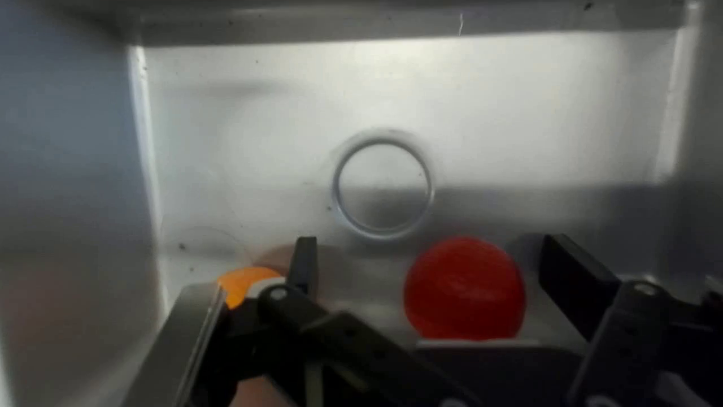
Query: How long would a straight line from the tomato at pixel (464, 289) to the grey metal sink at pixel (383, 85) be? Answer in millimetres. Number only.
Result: 85
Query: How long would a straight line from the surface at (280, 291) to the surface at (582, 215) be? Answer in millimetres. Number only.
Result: 122
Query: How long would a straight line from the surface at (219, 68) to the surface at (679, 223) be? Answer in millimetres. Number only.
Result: 191
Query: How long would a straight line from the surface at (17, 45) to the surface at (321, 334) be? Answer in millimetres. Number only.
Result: 142
